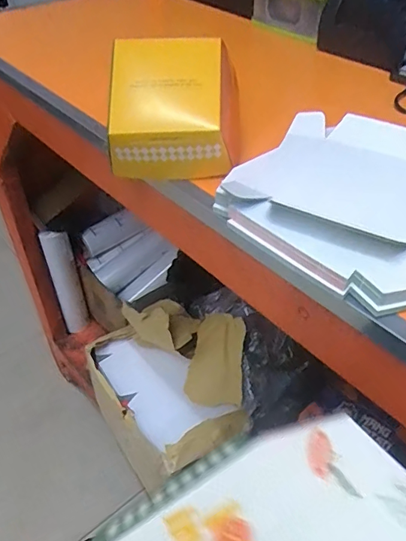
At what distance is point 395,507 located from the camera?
18.6 cm

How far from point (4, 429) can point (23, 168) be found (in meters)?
0.715

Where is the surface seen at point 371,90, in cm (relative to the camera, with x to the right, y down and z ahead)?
(20.7, -22.1, 58.2)

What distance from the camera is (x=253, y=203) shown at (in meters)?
0.348

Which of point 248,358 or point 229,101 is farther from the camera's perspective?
point 248,358

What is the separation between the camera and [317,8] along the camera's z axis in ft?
2.160

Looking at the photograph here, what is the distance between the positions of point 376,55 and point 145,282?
0.683m

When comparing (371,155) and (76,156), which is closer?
(371,155)

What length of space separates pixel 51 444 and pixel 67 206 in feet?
1.995

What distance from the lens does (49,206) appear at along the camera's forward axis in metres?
1.051

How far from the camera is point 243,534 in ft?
0.641

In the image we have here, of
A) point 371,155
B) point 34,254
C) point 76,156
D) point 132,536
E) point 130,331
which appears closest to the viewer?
point 132,536

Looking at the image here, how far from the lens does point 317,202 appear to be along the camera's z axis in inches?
15.06

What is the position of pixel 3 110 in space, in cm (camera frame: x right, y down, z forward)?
(-28.0, -22.4, 67.7)

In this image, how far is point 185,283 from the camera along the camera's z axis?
102.9cm

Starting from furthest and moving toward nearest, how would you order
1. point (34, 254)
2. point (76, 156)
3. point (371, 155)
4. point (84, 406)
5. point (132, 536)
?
point (84, 406), point (34, 254), point (76, 156), point (371, 155), point (132, 536)

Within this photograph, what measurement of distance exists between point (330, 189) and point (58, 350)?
1.029 meters

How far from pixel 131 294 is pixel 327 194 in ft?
2.573

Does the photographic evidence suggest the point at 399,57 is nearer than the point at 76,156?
Yes

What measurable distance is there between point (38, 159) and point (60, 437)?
0.688 metres

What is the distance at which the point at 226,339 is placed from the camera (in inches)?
33.50

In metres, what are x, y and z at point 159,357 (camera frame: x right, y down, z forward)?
(-0.089, 0.180, 0.944)

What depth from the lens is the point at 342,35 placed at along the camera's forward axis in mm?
621
